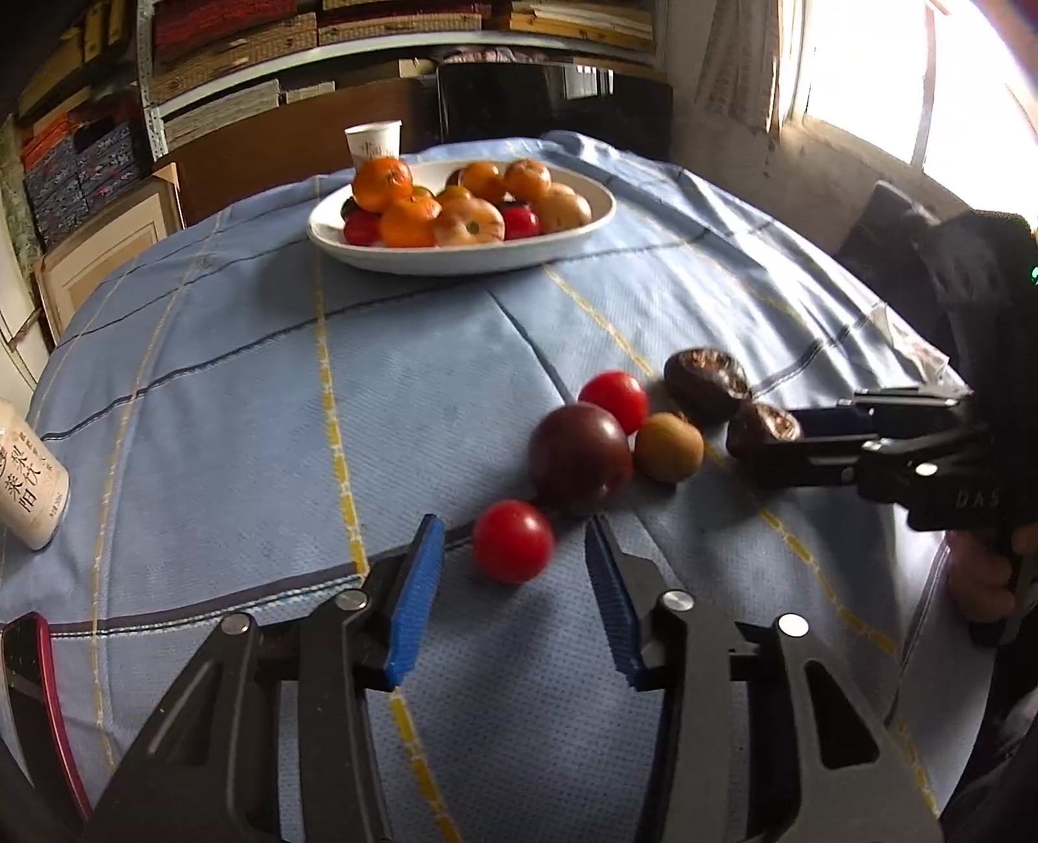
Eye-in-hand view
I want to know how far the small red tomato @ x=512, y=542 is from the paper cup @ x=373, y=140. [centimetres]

48.4

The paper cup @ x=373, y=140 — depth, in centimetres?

36.6

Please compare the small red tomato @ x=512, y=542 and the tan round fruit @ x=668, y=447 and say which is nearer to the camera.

small red tomato

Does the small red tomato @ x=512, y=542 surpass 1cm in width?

yes

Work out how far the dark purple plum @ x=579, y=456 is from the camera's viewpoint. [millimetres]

127

